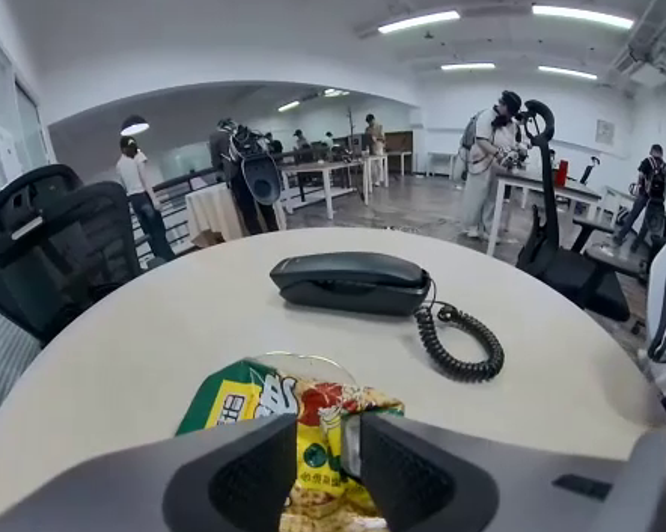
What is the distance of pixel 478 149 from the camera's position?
1.885 meters

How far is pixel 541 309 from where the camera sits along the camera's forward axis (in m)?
0.238

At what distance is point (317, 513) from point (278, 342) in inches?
6.97

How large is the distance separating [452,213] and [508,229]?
31.49 inches

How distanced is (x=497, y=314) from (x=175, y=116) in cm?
465.0

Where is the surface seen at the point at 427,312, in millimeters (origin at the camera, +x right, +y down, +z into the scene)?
(92, 44, 209)

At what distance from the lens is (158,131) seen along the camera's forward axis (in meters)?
2.929

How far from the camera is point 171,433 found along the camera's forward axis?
5.67 inches

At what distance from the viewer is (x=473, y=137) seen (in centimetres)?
190.7

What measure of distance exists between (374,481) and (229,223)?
2587mm

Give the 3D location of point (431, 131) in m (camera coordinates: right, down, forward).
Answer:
(2.292, -3.230, 4.924)

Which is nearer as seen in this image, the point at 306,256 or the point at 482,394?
the point at 482,394

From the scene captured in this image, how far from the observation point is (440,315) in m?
0.235

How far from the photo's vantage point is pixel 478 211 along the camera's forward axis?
86.44 inches

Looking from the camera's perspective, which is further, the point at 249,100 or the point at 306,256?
the point at 249,100

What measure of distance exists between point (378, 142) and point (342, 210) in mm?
2008

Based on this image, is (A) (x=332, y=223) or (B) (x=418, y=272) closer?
(B) (x=418, y=272)

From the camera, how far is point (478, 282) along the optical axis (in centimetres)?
30.6

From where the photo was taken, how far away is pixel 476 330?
0.213 meters

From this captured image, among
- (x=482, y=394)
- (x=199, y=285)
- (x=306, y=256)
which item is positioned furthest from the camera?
(x=199, y=285)

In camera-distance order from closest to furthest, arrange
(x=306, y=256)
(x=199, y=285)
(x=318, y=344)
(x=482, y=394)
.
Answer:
(x=482, y=394)
(x=318, y=344)
(x=306, y=256)
(x=199, y=285)

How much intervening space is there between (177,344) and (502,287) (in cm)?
46.0

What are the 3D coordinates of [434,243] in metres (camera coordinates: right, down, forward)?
(0.201, -0.049, 0.435)
